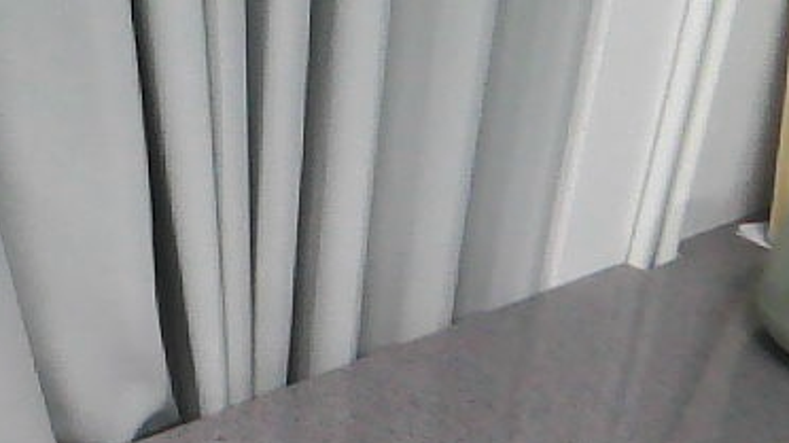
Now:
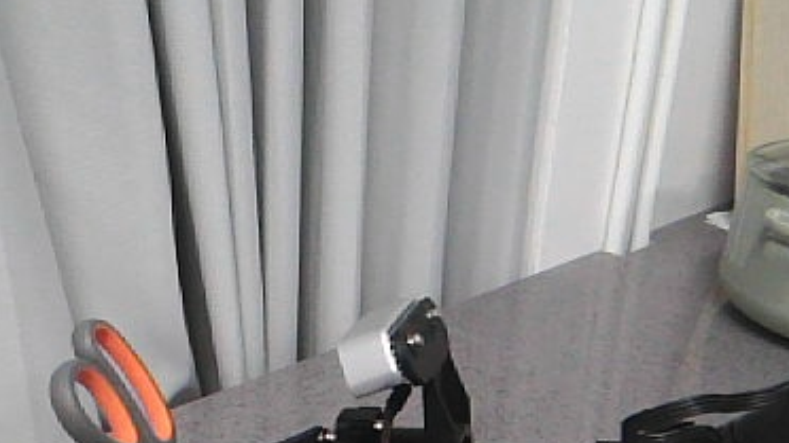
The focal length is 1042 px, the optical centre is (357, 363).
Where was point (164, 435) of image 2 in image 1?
moved
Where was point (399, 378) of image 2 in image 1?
moved
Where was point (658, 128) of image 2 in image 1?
[695, 134]
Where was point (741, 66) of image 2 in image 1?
[787, 68]
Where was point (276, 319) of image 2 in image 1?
[266, 336]
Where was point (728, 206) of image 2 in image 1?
[762, 217]
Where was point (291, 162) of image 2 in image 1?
[290, 164]
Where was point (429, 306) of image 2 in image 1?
moved
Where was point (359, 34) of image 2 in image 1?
[373, 24]
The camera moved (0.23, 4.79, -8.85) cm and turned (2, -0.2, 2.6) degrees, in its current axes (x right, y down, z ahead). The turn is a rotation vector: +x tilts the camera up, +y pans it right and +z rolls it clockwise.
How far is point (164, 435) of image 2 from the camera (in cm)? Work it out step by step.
In image 1: it moved, so can't triangulate
Estimated depth ≈ 45.7 cm
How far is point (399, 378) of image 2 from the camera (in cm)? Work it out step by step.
In image 1: it moved, so can't triangulate
Estimated depth ≈ 38.9 cm
